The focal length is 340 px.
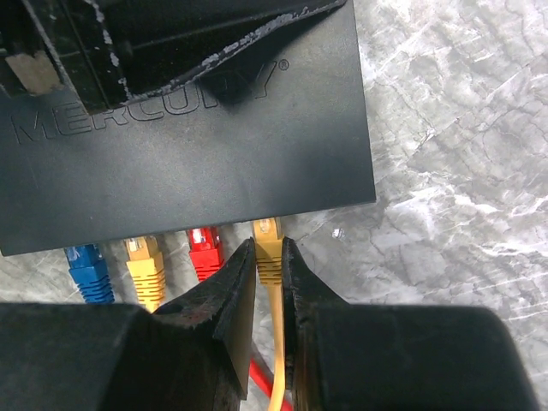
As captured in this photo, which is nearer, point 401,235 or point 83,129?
point 83,129

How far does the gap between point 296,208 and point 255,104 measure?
42mm

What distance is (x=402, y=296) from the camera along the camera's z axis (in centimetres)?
15.9

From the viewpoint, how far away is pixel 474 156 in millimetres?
142

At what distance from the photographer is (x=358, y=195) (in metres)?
0.126

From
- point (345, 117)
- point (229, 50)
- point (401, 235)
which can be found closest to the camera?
point (229, 50)

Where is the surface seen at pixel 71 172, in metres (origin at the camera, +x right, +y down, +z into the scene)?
(-0.085, -0.013, 0.136)

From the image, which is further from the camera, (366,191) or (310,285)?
(366,191)

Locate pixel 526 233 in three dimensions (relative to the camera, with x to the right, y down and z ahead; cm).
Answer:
(10.9, 1.3, 14.8)

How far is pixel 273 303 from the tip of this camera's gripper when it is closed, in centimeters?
2.7

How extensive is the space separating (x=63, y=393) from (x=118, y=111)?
4.74 inches

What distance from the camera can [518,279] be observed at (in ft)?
0.501

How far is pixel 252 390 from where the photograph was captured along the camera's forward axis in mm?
179

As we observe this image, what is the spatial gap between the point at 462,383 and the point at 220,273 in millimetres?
79

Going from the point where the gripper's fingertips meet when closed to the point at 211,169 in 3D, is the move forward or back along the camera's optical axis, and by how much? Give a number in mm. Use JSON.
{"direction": "back", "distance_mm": 20}

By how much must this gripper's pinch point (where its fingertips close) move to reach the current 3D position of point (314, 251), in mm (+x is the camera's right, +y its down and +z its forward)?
(21, 4, 8)

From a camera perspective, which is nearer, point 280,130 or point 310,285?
point 310,285

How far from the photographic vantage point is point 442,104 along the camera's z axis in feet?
0.454

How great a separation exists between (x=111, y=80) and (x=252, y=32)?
0.042 metres

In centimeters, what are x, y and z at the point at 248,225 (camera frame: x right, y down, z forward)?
(-1.5, 1.0, 15.7)

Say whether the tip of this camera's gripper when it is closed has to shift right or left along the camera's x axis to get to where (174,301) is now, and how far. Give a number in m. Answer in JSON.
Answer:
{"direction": "left", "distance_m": 0.020}

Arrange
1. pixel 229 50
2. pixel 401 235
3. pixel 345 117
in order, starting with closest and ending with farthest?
1. pixel 229 50
2. pixel 345 117
3. pixel 401 235

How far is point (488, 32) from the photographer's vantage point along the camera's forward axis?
13.1 cm

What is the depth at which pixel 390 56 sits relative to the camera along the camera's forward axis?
0.136 metres

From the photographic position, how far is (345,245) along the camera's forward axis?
0.156 meters

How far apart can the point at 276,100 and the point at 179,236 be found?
81 mm

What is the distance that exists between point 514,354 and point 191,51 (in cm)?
8.6
